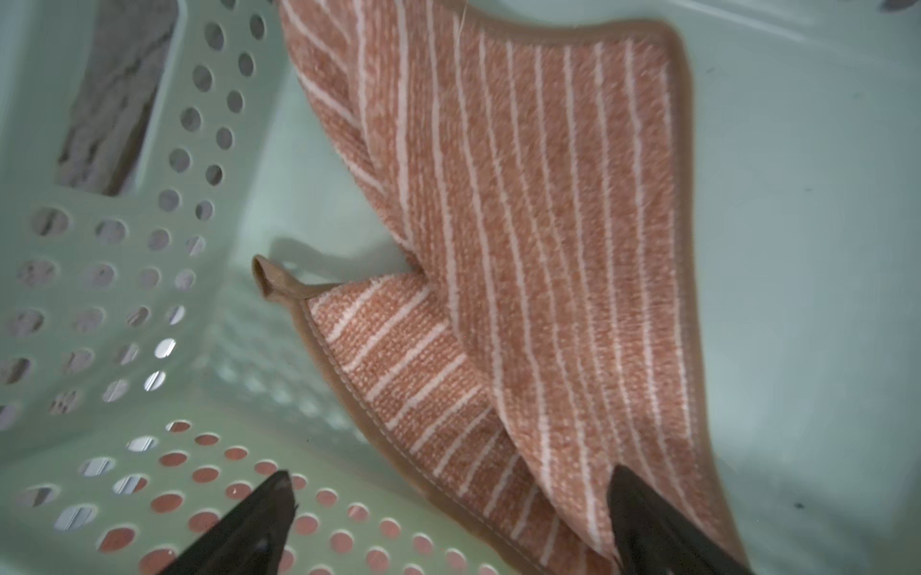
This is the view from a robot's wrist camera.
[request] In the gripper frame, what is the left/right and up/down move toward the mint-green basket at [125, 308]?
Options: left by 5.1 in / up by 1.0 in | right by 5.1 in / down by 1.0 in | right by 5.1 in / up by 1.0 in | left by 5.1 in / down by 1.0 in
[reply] left by 5.1 in / up by 1.0 in
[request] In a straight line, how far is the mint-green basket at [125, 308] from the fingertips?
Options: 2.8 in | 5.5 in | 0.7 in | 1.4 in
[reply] 5.5 in
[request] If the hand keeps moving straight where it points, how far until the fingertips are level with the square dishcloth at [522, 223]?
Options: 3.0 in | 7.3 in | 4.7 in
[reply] 3.0 in
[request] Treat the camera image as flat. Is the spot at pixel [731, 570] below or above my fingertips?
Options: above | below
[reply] below
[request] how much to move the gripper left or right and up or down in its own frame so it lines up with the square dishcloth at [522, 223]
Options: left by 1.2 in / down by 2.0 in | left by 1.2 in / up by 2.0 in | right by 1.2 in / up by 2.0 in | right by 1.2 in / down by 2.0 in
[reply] right by 1.2 in / up by 2.0 in
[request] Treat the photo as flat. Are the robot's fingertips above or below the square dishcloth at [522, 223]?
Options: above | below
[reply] below
